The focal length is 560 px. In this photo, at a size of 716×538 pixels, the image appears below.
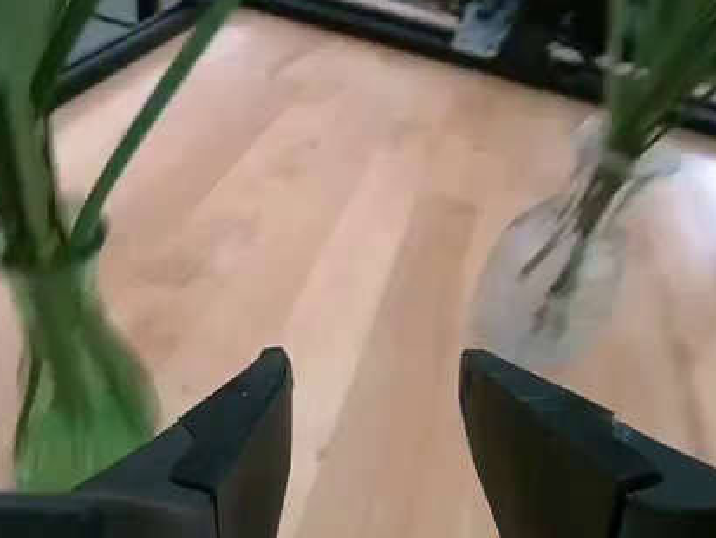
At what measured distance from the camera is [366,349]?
322 millimetres

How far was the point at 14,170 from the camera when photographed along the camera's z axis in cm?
13.6

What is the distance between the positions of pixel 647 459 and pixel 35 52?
14.1 centimetres

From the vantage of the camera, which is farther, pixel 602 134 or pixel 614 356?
pixel 614 356

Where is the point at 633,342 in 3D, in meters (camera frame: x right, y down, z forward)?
(0.177, 0.048, 0.369)

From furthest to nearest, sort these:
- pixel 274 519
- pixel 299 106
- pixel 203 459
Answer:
1. pixel 299 106
2. pixel 274 519
3. pixel 203 459

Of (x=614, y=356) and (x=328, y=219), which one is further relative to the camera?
(x=328, y=219)

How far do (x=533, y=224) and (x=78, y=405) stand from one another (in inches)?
9.53

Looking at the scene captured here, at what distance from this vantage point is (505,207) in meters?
0.463

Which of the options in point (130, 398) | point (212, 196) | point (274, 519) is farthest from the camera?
point (212, 196)

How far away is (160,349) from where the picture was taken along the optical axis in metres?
0.294

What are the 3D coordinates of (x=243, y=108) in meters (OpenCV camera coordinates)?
(-0.104, -0.145, 0.507)

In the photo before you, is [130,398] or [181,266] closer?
[130,398]

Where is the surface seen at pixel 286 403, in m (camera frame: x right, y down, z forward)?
(-0.012, 0.022, 0.090)

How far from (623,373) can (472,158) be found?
24.1 cm

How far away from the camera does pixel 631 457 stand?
0.066 meters

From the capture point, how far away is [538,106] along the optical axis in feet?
2.075

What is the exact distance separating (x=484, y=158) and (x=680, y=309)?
20.5 centimetres

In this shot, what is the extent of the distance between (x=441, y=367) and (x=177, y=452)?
0.880ft

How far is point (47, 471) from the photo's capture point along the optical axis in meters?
0.200

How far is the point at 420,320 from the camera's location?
34.7cm

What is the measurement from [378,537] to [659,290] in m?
0.291

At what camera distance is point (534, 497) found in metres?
0.078
